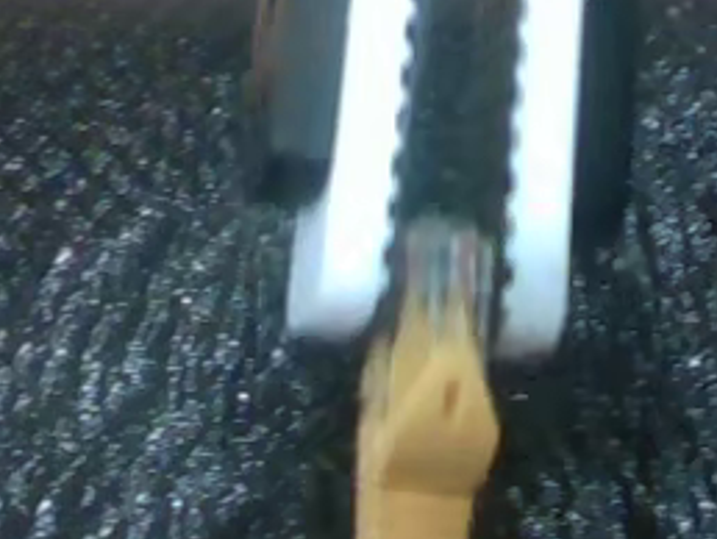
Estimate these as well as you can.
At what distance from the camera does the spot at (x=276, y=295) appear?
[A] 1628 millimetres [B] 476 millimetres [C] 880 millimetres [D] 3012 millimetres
B
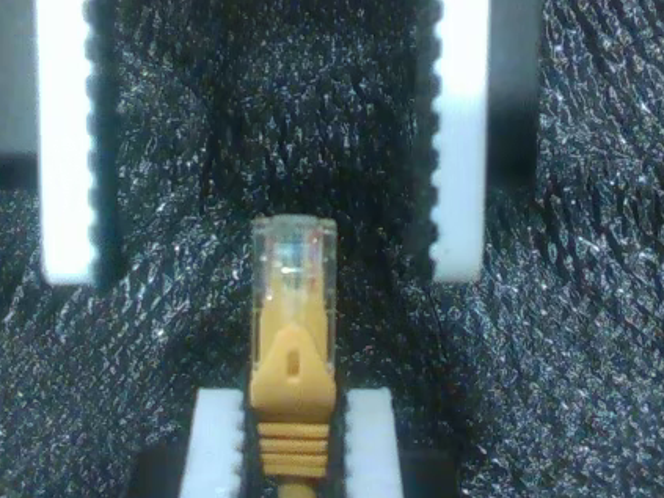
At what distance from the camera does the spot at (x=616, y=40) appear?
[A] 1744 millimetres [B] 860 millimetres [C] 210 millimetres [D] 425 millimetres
D
